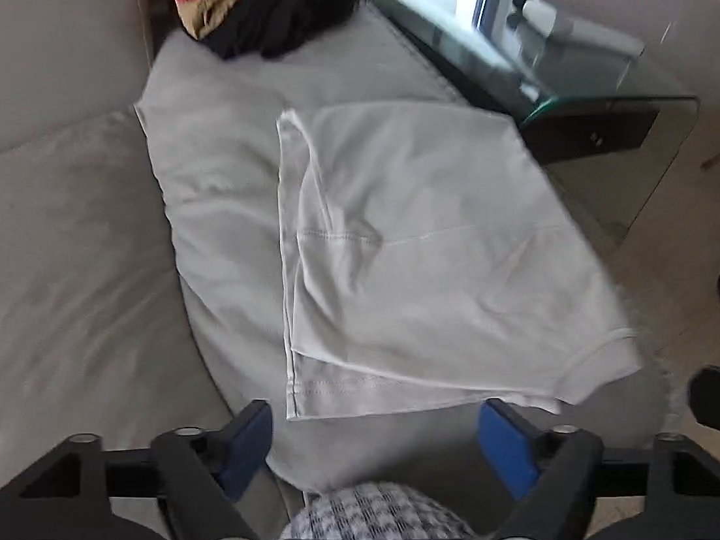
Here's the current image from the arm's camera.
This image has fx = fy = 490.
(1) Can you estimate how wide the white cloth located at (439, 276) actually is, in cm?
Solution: 23.8 cm
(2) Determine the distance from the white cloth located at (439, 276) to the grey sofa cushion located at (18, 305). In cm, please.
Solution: 34.1 cm
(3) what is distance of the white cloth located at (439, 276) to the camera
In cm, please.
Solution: 34.1 cm
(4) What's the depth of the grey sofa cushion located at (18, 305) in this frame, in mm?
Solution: 320 mm
